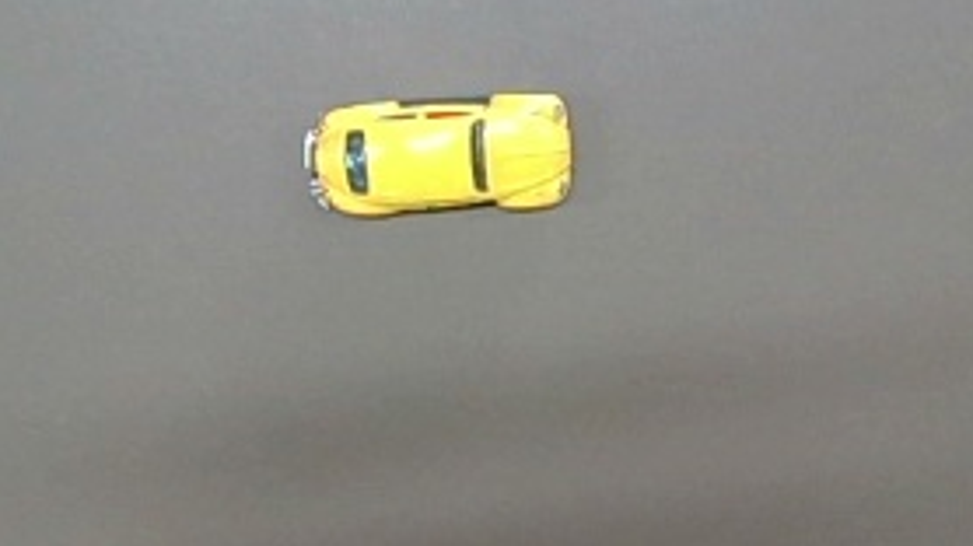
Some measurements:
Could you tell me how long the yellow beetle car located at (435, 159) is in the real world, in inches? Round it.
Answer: 4in
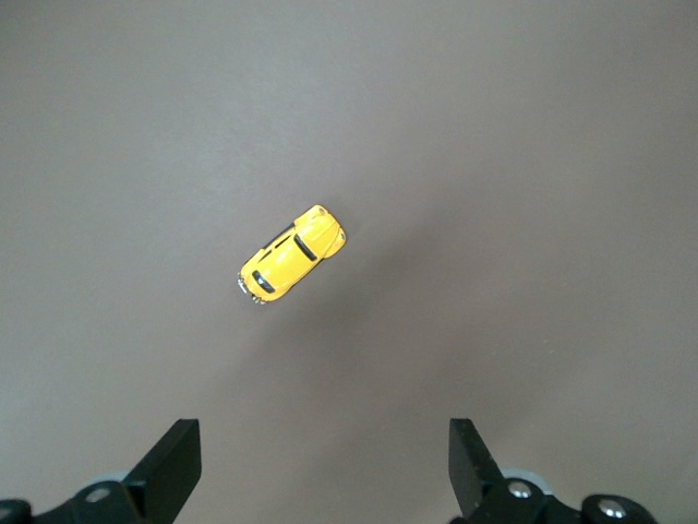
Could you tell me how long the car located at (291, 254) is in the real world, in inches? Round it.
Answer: 4in
